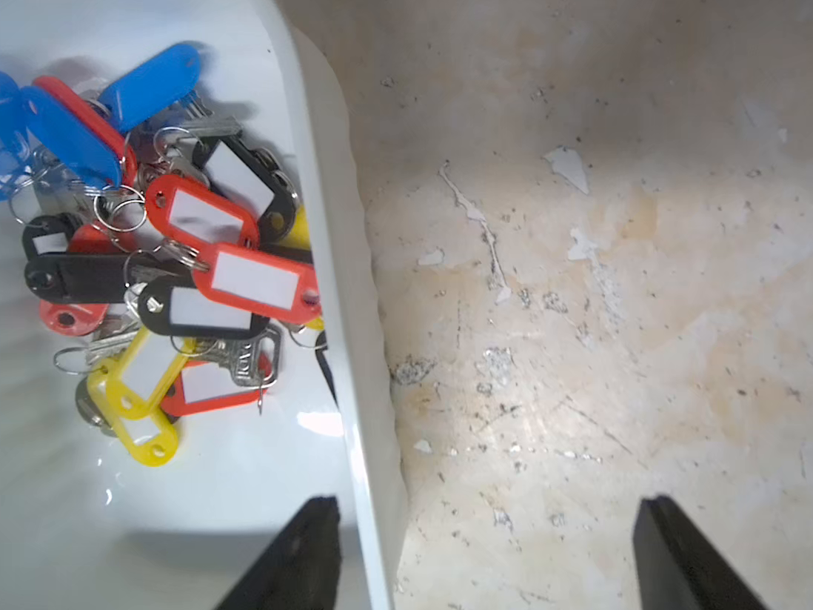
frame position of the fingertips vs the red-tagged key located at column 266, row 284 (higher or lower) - Lower.
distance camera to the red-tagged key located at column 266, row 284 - 19.5 cm.
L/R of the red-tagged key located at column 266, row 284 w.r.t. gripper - Left.
